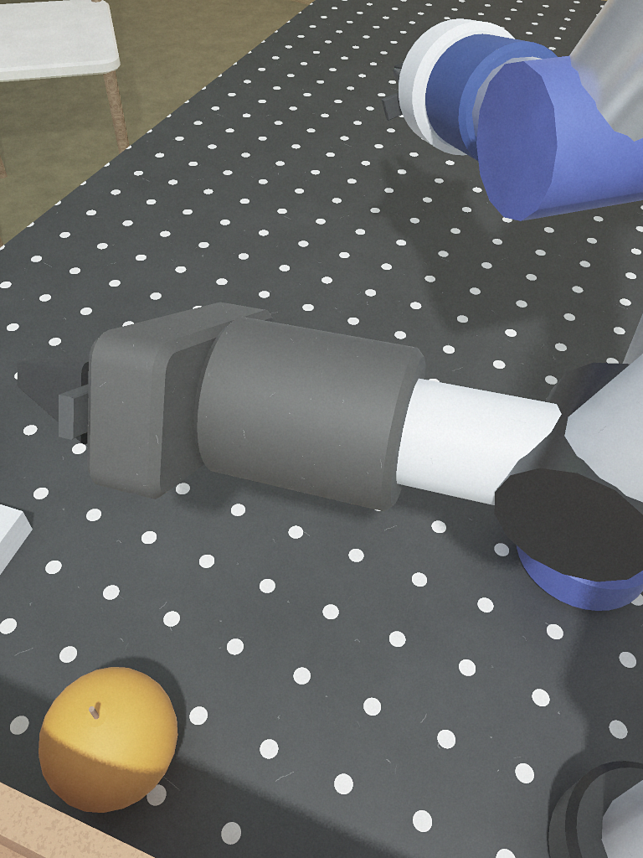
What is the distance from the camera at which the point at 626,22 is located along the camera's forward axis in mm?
249

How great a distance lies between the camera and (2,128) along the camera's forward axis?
2.312 meters

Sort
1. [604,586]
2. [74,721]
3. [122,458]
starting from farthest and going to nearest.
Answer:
[604,586]
[74,721]
[122,458]

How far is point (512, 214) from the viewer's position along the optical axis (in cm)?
30.9

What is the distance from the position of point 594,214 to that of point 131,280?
0.468 meters

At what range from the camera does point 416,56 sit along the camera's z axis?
413mm

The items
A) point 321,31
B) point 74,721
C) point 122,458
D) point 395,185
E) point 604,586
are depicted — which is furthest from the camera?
point 321,31

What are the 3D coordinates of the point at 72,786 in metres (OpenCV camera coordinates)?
(-0.111, 0.159, 0.307)

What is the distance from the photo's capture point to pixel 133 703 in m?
0.322

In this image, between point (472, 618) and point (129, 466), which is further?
point (472, 618)

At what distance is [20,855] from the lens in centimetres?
32.6

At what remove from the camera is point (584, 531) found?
0.235 meters

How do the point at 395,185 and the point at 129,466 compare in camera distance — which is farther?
the point at 395,185

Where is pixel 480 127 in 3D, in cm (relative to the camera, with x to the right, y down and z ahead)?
(7.4, -13.9, 31.9)

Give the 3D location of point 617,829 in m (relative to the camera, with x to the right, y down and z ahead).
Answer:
(0.127, 0.171, 0.295)

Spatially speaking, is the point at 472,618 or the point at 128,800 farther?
the point at 472,618

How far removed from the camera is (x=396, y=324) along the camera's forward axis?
1.929ft

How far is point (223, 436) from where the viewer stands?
10.14 inches

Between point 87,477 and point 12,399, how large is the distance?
0.101 m

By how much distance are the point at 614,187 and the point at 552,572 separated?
0.725 feet

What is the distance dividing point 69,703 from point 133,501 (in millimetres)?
163

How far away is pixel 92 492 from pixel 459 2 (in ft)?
3.407

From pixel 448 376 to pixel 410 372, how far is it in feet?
1.015
